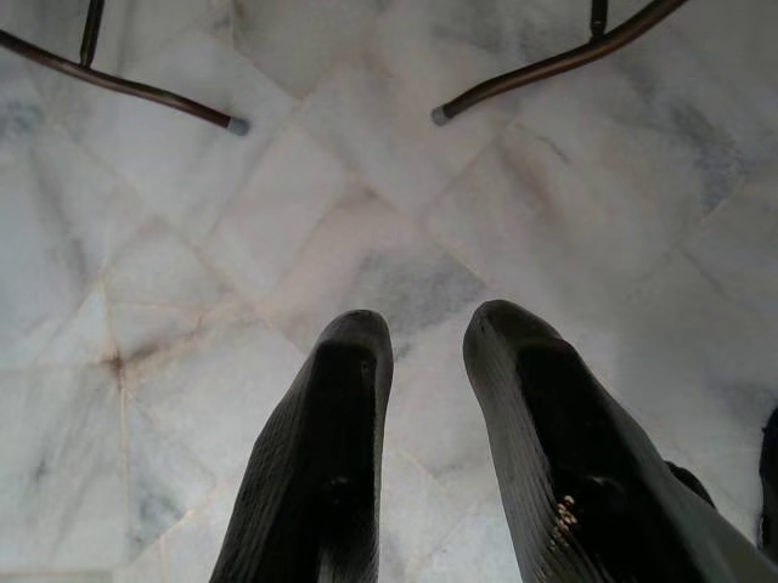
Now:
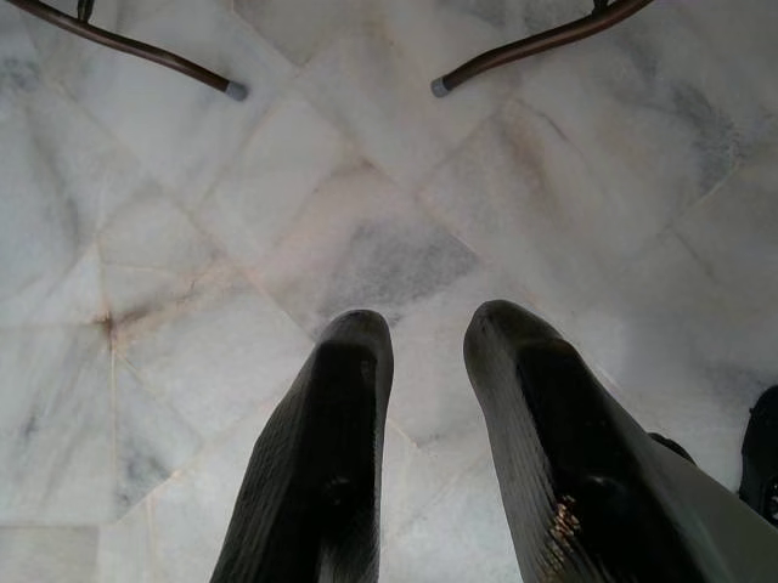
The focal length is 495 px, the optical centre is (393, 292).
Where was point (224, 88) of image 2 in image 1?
[225, 124]
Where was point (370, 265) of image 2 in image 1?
[378, 295]
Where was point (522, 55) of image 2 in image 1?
[521, 83]
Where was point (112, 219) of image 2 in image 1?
[118, 257]
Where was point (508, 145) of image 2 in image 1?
[511, 170]
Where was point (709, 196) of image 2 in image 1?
[714, 214]
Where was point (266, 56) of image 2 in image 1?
[266, 91]
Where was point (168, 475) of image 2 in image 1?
[181, 515]
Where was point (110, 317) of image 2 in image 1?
[118, 356]
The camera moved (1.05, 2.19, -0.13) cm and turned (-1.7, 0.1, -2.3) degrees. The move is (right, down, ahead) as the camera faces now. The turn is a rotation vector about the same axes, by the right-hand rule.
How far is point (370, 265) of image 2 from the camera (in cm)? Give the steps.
Same point in image 1: (378, 295)
Lens distortion: small
Without the rotation = (378, 295) rotated by (1.7, -0.1, 2.3) degrees = (377, 280)
Disparity in y = 280 − 265 = 15 px
Pixels from centre = 280 − 292 = -12 px
Depth = (focal length × move down − pixels from centre × move ahead) / disparity = (495 × 2.19 − (-12) × (-0.13)) / 15 = (1084.05 − 1.56) / 15 = 1082.49 / 15 = 72.2 cm
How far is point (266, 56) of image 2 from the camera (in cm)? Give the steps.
Same point in image 1: (266, 91)
Lens distortion: small
Without the rotation = (266, 91) rotated by (1.7, -0.1, 2.3) degrees = (272, 69)
Disparity in y = 69 − 56 = 13 px
Pixels from centre = 69 − 292 = -223 px
Depth = (focal length × move down − pixels from centre × move ahead) / disparity = (495 × 2.19 − (-223) × (-0.13)) / 13 = (1084.05 − 28.99) / 13 = 1055.06 / 13 = 81.2 cm
